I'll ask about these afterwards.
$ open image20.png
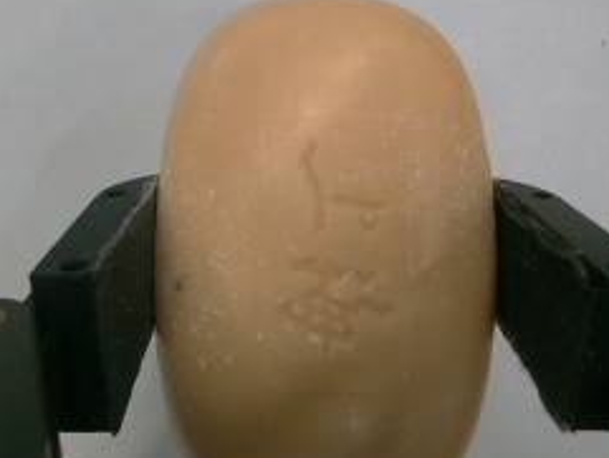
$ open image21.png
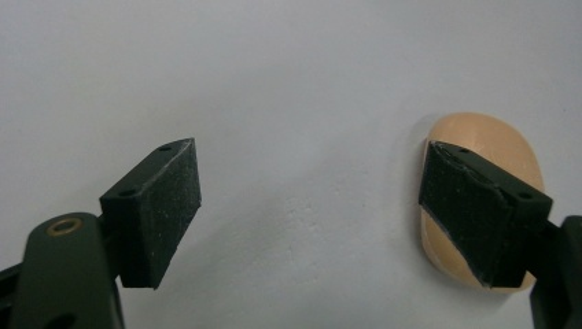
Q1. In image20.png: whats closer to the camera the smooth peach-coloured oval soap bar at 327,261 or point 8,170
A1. smooth peach-coloured oval soap bar at 327,261

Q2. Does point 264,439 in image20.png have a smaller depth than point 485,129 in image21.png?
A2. yes

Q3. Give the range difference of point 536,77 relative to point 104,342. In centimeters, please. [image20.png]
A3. 8.9

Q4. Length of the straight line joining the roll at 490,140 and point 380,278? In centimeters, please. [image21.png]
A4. 9.1

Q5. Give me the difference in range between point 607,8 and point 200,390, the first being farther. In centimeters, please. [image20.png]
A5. 8.2

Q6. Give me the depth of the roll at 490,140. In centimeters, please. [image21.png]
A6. 15.3

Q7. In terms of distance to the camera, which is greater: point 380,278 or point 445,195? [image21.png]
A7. point 380,278

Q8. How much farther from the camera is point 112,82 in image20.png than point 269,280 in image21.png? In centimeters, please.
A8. 2.3

